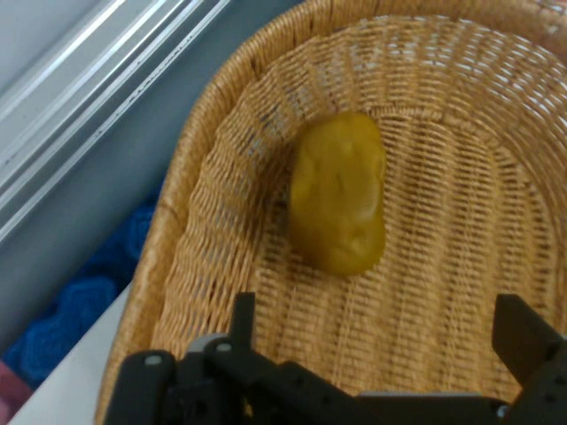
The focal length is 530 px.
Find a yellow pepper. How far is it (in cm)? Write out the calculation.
Position in the image: (338, 204)
Endpoints: (335, 275), (337, 114)
Span in the image = √((337 − 335)² + (275 − 114)²) = 161 px
True span ≈ 8.9 cm
Distance = focal length × true span / span in the image = 530 × 8.9 / 161 = 29.3 cm
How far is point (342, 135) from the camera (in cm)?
28.7
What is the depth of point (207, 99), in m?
0.276
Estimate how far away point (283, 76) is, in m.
0.317
